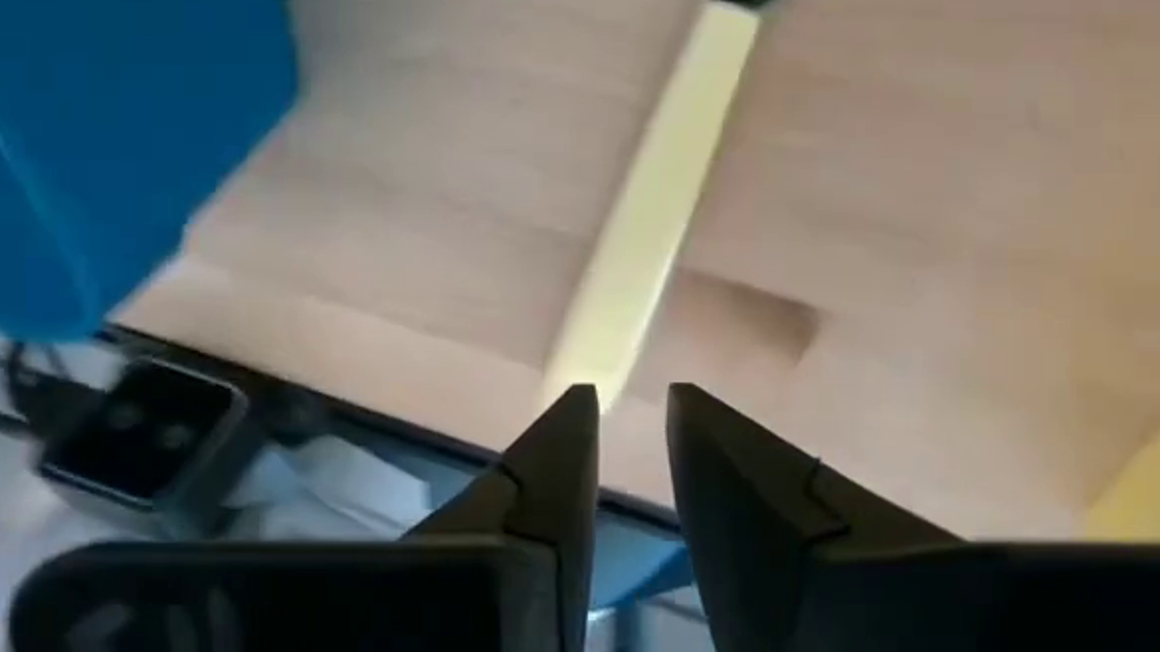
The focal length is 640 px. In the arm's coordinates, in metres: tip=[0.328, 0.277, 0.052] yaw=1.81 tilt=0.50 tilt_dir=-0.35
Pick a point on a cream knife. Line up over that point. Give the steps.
Cream knife: pixel (648, 217)
Where the gripper would land: (665, 284)
Offset right in the image ≈ -0.004 m
Offset up in the image ≈ 0.015 m
Image right, in the arm's axes = (cos(yaw), sin(yaw)) = (cos(1.81), sin(1.81)) = (-0.237, 0.972)
Image up, in the arm's axes = (-sin(yaw), cos(yaw)) = (-0.972, -0.237)
Move = offset right · image right + offset up · image up = -0.004 · (-0.237, 0.972) + 0.015 · (-0.972, -0.237) = (-0.014, -0.007) m
Target = tip + move = (0.328, 0.277) + (-0.014, -0.007) = (0.314, 0.270) m
Distance to move = √((-0.014)² + (-0.007)²) = 0.016 m
Already lined up (within 0.02 m)? 0.016 < 0.02, so yes
